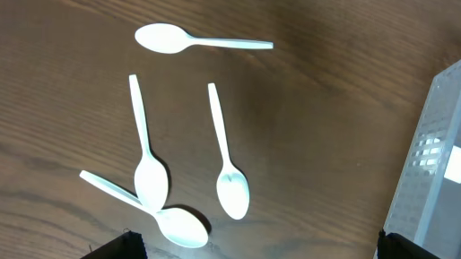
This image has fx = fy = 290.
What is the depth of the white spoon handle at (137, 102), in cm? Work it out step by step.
Actual size ≈ 10.1 cm
Edges: (132, 74), (147, 153)
Size in the image = √((147 - 132)² + (153 - 74)²) = 80 px
Depth = focal length × actual size / size in the image = 290 × 10.1 / 80 = 36.6 cm
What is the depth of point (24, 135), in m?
0.339
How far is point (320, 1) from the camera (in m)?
0.394
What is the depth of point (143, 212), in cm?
34.1
